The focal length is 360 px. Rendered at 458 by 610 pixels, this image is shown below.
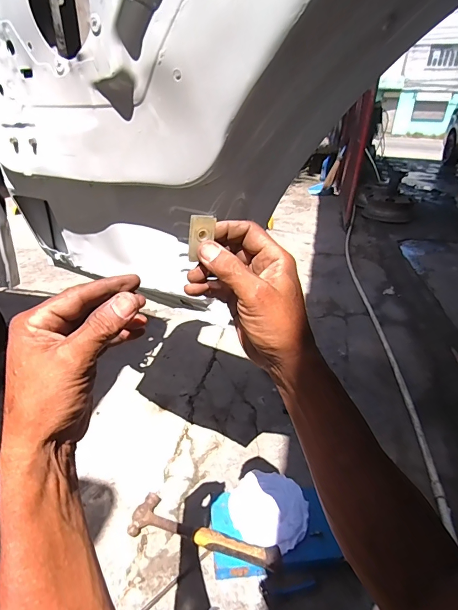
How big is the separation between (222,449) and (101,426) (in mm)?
353

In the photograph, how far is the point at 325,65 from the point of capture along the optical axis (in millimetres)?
312

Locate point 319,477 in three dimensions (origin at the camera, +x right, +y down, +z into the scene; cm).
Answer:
(8.3, 15.8, 33.1)

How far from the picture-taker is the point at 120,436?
1005 millimetres

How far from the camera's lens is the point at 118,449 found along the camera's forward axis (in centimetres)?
96.8

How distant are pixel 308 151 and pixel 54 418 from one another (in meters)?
0.338

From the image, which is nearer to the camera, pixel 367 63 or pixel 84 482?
pixel 367 63

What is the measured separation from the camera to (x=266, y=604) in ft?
2.154

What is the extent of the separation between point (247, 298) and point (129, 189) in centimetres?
26.5

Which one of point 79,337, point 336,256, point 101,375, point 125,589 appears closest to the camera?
point 79,337

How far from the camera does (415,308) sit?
1.653m

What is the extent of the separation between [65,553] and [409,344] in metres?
1.412

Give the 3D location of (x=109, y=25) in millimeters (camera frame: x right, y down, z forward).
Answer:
(-112, -262, 338)

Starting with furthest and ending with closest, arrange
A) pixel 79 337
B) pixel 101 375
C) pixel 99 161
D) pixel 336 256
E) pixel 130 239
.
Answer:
pixel 336 256 > pixel 101 375 > pixel 130 239 > pixel 99 161 > pixel 79 337

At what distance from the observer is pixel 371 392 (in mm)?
1190

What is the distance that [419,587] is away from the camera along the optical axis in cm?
28.0

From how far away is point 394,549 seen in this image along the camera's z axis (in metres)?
0.291

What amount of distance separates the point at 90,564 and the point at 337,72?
1.451ft

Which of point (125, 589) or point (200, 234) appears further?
point (125, 589)

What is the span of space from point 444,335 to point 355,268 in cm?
73.7

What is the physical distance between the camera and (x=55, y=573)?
0.775 feet

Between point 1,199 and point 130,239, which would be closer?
point 130,239

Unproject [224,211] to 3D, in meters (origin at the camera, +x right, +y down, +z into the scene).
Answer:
(-0.005, -0.114, 0.439)
